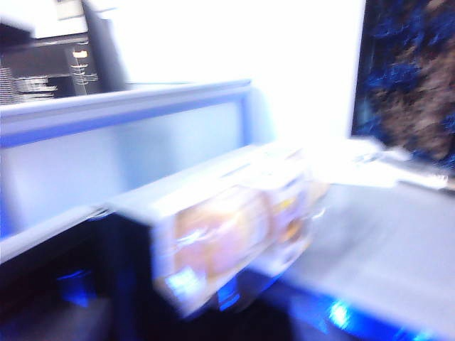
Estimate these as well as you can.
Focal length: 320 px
> How much distance separates the camera from the box near (234,227) (millimeters)?
About 191 millimeters
> If the jaws kept going straight ahead, would they pass within 30 millimeters of the box near (234,227)? Answer yes or no.
No
